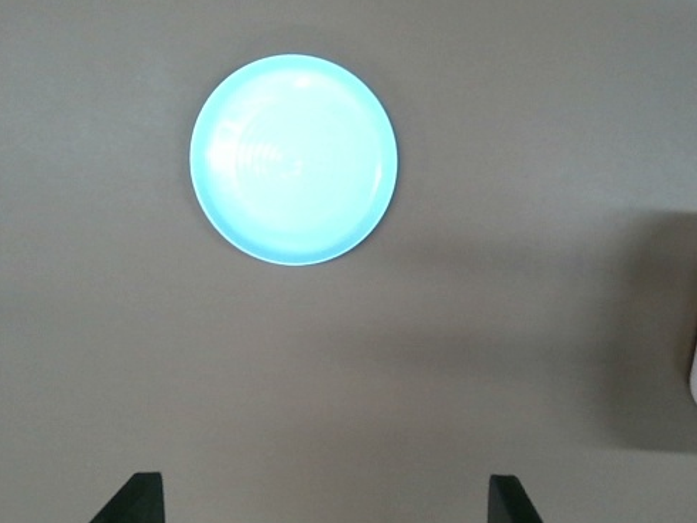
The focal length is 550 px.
[request] What distance separates the empty blue plate near column 295, row 159 from the camera?
[reply] 0.513 m
[request] Can you tell how far pixel column 566, row 390 is from the camera?
[reply] 0.563 m
[request] Distance of pixel column 588, row 346 from camera < 0.4 m?
[reply] no
[request] Estimate how far from the lens pixel column 53, row 178 is.
[reply] 0.510 m
[request] Camera distance of pixel column 596, row 185?
[reply] 0.537 m
[request] How far from the camera would you say pixel column 40, row 282 is?
[reply] 0.521 m
[request] Estimate the distance between the camera and pixel column 448, row 192.
[reply] 0.531 m
[request] From the viewpoint of this shot, is pixel column 145, row 80 under 1 m away?
[reply] yes
